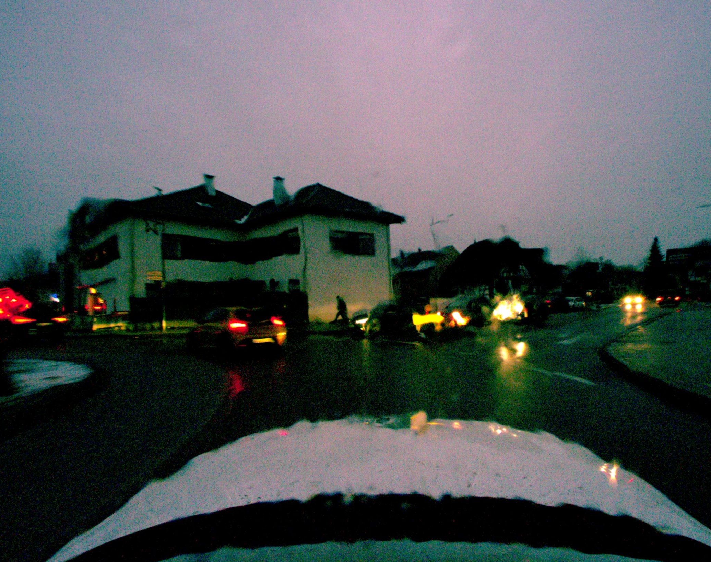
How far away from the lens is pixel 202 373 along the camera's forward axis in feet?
23.6

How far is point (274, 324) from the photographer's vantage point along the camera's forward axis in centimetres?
980

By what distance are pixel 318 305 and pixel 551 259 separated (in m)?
44.7

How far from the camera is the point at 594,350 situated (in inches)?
358

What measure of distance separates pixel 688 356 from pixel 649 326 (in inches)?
435

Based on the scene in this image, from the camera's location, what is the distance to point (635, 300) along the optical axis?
1885 inches

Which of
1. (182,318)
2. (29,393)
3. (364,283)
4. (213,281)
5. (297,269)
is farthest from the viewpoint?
(213,281)

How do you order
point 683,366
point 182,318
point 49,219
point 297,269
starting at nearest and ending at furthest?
1. point 683,366
2. point 182,318
3. point 297,269
4. point 49,219

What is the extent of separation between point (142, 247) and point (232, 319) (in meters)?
17.2

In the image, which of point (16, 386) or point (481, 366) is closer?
point (16, 386)

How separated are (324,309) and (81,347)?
12.2 m

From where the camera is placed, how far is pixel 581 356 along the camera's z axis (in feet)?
26.7

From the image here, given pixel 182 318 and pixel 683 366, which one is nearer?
pixel 683 366

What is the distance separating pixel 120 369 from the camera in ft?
26.6

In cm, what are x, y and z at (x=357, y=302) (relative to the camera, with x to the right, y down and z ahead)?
(31, 151, 2410)

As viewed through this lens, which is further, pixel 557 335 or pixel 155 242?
pixel 155 242

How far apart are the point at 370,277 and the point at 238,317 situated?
15833 millimetres

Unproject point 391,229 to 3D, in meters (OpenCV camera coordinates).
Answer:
(2.96, -3.98, 26.13)

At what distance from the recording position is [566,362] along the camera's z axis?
733 cm

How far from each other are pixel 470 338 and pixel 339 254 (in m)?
13.4

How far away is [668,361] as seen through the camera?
6.34 meters

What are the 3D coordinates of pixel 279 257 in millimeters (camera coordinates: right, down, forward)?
(-5201, -1635, 24316)

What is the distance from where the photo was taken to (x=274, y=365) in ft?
26.5
